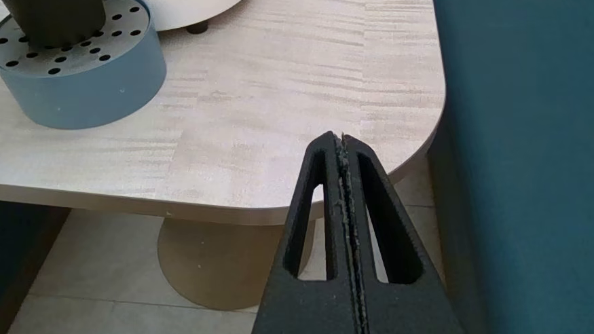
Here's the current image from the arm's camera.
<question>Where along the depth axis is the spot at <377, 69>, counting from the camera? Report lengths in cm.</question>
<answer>I'd estimate 36.0 cm.</answer>
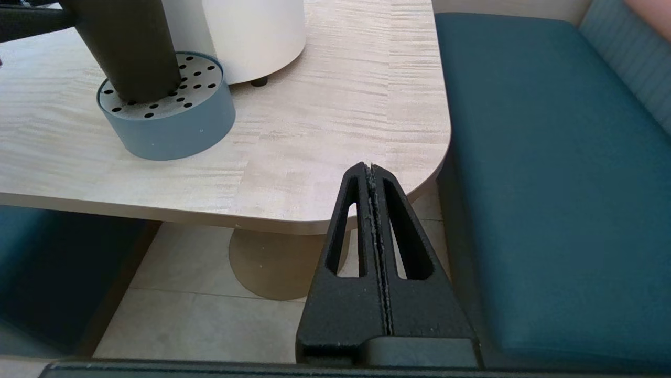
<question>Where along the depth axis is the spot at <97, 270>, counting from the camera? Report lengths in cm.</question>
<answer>I'd estimate 80.5 cm.</answer>
